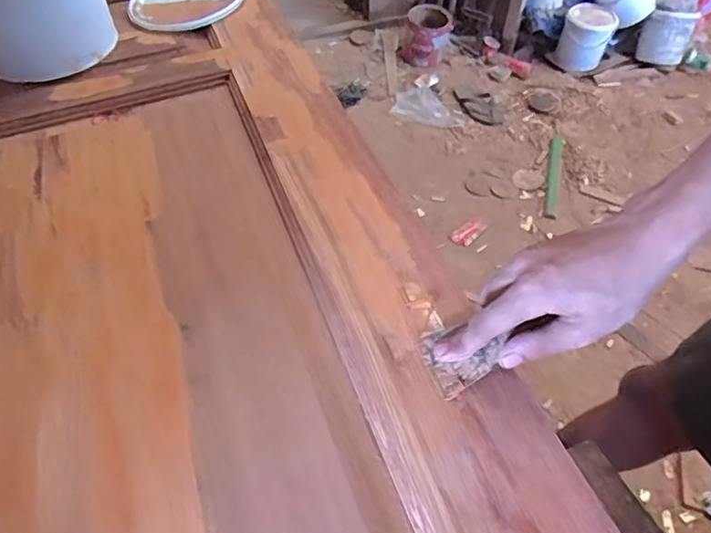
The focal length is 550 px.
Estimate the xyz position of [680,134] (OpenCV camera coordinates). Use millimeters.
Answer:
(1156, -479, 2026)

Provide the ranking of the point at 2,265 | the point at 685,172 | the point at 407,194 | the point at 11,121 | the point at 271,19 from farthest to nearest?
1. the point at 407,194
2. the point at 271,19
3. the point at 11,121
4. the point at 2,265
5. the point at 685,172

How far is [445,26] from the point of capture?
2267 mm

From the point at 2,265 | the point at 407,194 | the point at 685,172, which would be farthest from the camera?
the point at 407,194

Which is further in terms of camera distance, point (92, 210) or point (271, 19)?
point (271, 19)

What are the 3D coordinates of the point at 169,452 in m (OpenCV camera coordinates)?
(-0.125, 0.123, 0.376)

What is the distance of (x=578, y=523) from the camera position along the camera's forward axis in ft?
1.158

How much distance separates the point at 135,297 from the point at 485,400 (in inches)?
11.36

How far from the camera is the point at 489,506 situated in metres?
0.358

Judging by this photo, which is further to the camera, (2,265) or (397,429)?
(2,265)

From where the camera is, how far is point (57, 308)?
45.8cm

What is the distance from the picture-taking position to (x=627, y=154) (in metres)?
1.952

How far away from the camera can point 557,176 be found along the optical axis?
6.111ft

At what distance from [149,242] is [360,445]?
263 mm

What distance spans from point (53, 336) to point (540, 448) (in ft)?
1.222

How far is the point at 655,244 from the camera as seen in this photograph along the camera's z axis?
14.31 inches

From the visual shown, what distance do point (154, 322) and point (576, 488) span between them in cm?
32.1

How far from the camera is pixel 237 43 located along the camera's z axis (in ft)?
2.339

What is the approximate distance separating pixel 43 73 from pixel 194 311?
0.539 m

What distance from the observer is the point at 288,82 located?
646 millimetres

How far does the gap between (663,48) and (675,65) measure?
9.7 cm

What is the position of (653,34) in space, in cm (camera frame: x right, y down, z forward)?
(117.9, -92.7, 220.2)

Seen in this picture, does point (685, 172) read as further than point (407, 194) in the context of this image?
No
